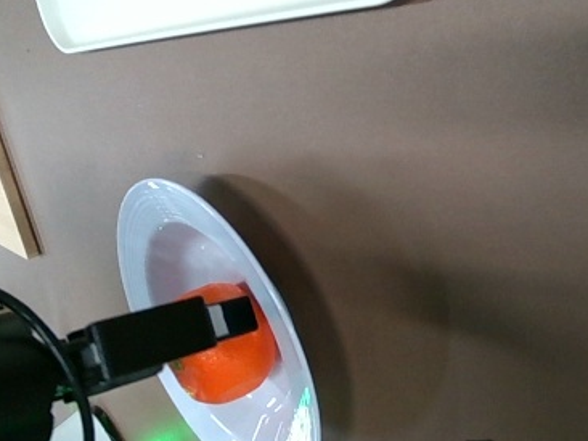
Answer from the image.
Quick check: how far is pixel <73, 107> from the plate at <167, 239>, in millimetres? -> Roughly 189 millimetres.
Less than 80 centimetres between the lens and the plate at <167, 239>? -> yes
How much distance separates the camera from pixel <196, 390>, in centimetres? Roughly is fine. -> About 37 centimetres.
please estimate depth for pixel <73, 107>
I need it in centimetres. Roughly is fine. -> 54 centimetres or so.
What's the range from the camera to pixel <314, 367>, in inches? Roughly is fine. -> That's 15 inches.
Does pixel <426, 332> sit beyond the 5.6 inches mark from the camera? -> yes
